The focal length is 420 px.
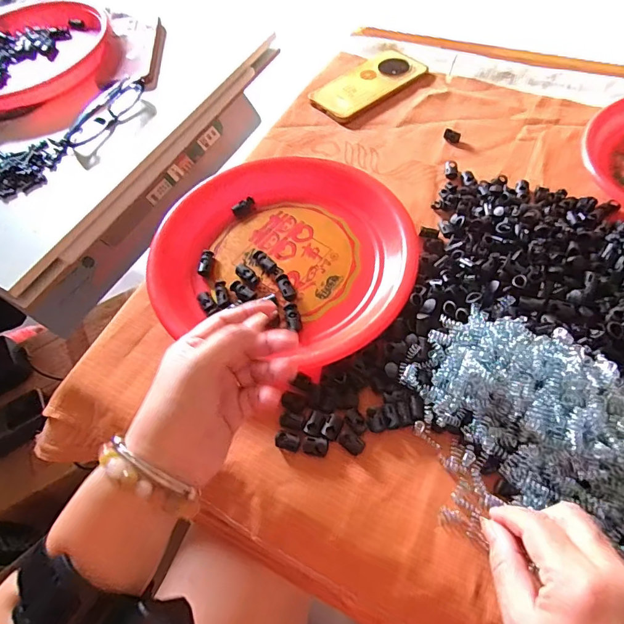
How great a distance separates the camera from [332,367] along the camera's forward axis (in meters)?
0.360

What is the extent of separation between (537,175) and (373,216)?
0.194 metres

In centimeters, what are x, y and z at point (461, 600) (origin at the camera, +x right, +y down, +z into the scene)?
(10.0, 19.3, 28.1)

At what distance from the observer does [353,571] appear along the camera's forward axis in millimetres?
303

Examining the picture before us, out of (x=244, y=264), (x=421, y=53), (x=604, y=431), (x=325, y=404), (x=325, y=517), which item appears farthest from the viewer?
(x=421, y=53)

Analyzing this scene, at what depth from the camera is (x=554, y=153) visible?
48.4 centimetres

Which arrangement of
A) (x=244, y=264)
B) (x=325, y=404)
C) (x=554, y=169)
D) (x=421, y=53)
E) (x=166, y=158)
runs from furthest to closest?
(x=421, y=53) → (x=166, y=158) → (x=554, y=169) → (x=244, y=264) → (x=325, y=404)

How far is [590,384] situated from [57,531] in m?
0.349

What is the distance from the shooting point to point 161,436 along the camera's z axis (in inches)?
9.52

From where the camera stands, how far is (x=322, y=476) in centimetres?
32.7

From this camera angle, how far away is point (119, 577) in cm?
23.5

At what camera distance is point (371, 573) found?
299 millimetres

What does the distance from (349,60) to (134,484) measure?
0.633 m

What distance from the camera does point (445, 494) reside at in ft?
1.025

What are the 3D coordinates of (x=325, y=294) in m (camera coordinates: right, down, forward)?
(0.014, -0.017, 0.409)

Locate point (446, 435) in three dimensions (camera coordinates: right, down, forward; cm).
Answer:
(10.6, 9.8, 33.2)

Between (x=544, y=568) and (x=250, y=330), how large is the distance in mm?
218

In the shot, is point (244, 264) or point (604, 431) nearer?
point (604, 431)

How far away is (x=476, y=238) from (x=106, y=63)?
57.2 cm

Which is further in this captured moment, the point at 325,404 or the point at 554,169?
the point at 554,169

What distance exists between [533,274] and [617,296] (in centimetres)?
7.0

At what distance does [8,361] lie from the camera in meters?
0.708
